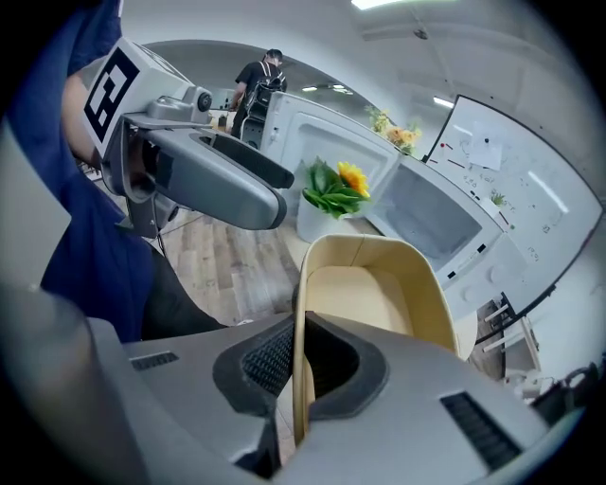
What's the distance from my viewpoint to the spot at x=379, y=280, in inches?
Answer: around 5.5 inches
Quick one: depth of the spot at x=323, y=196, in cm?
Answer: around 23.9 centimeters
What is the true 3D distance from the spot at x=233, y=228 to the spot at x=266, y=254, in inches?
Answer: around 17.0 inches
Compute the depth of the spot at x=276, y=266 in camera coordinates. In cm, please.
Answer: around 114.0 centimeters
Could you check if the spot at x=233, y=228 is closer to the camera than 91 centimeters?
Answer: no
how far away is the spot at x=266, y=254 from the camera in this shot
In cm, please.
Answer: around 119.6 centimeters
